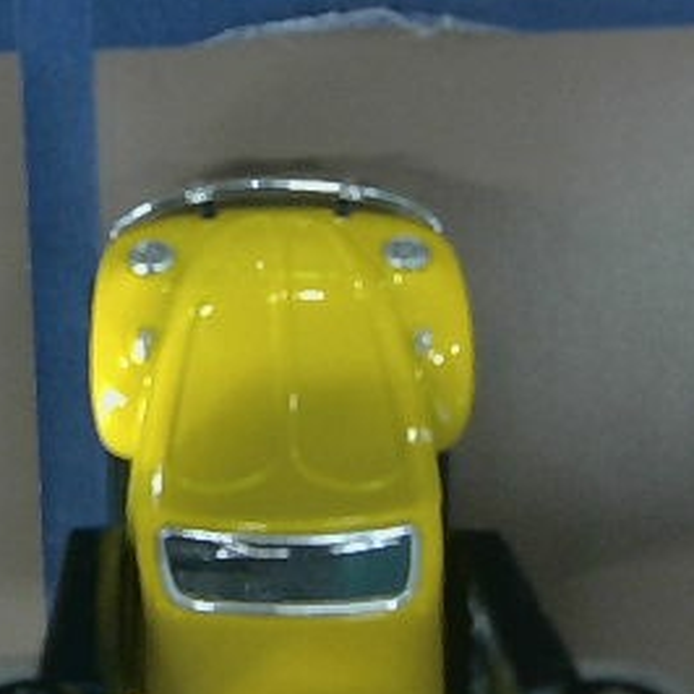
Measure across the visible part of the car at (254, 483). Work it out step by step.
Real span ≈ 3.6 cm
Endpoints: (126, 483), (442, 483)
Span in the image = 442 - 126 = 316 px
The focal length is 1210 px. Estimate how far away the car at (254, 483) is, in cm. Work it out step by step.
Depth = focal length × real span / span in the image = 1210 × 3.6 / 316 = 13.8 cm
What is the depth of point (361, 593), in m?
0.13
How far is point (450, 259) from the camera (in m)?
0.15
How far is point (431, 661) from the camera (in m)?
0.13
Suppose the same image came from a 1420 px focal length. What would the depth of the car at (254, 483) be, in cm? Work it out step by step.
Depth = focal length × real span / span in the image = 1420 × 3.6 / 316 = 16.2 cm
